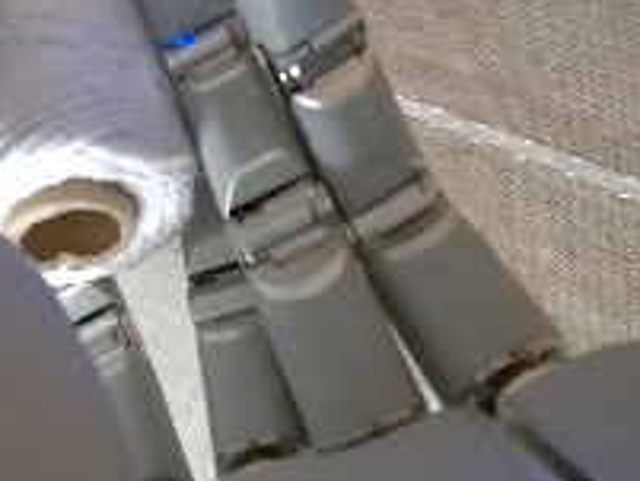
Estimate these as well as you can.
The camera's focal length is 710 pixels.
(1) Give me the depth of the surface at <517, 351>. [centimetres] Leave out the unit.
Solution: 10.2
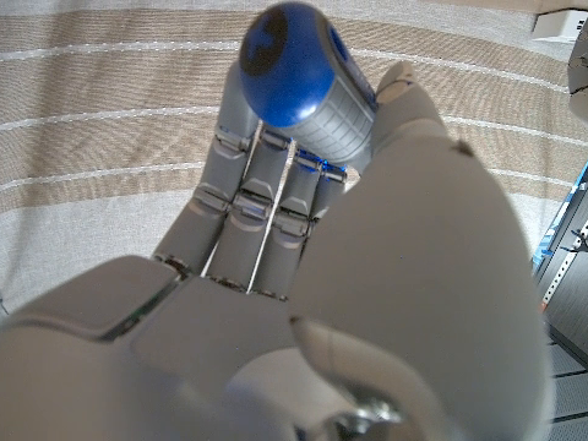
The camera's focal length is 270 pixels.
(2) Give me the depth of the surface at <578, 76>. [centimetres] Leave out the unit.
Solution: 37.6
